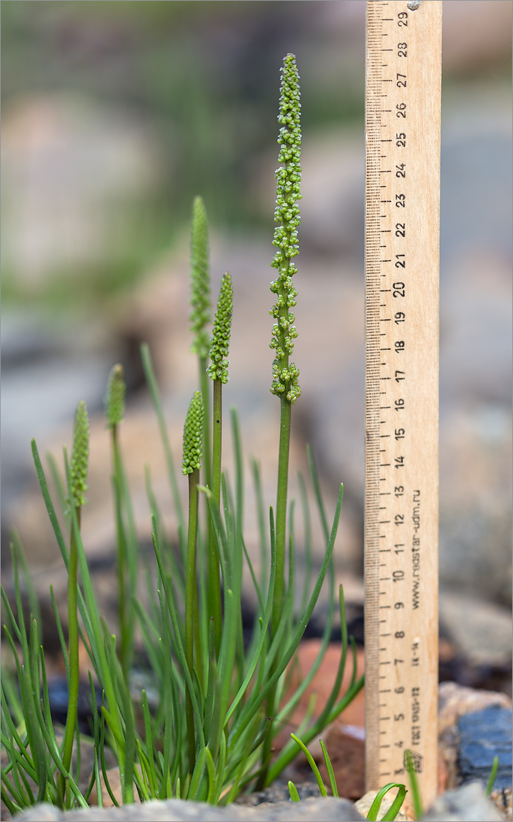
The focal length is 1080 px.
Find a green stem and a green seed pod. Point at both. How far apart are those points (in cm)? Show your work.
Green stem: at (280, 562), depth ≈ 38.6 cm
Green seed pod: at (286, 231), depth ≈ 36.2 cm
Gap in the image plane ≈ 11.4 cm
Depth gap = 38.6 − 36.2 = 2.4 cm
Straight-line distance = √(gap in the image plane² + depth gap²) = √(11.4² + 2.4²) = 11.6 cm
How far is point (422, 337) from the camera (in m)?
0.413
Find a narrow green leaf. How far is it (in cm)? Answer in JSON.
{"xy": [311, 764], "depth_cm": 36.7}
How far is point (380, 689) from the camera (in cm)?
42.0
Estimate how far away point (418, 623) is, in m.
0.425
